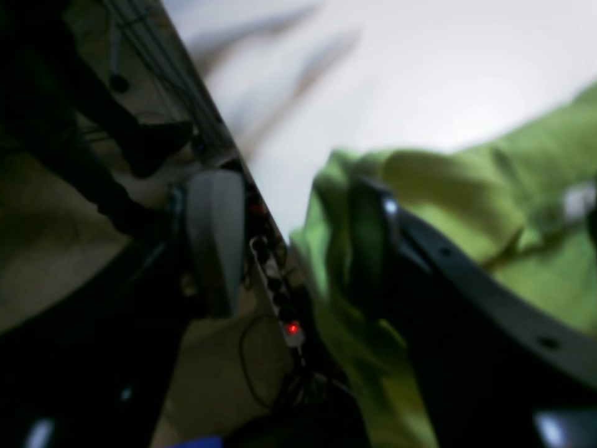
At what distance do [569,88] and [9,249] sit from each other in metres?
1.693

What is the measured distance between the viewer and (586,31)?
209 mm

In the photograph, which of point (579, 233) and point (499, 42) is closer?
point (579, 233)

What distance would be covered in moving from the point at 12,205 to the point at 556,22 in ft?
5.841

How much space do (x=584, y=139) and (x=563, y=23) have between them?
0.312 ft

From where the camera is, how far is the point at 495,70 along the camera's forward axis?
8.39 inches

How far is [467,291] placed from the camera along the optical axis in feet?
0.213

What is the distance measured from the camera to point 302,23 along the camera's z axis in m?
0.268

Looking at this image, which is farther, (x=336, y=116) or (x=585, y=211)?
(x=336, y=116)

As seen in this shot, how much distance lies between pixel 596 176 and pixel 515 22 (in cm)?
12.0

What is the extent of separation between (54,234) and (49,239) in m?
0.025

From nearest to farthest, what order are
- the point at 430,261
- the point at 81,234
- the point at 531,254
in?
the point at 430,261 → the point at 531,254 → the point at 81,234

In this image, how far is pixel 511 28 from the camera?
22.3 cm

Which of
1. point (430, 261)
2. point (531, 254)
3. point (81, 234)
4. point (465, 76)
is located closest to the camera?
point (430, 261)

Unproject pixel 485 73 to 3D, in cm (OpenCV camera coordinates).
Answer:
(11.7, -9.4, 21.3)

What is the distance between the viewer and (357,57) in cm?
24.2

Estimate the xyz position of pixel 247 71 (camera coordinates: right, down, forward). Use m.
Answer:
(-0.039, -0.117, 0.261)

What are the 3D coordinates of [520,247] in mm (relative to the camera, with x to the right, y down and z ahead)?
(104, 11, 159)

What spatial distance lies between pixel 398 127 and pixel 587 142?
0.096 meters

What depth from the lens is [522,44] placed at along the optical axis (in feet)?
0.709

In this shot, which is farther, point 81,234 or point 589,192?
point 81,234

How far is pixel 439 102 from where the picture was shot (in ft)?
0.696

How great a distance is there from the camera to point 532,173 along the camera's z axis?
6.93 inches
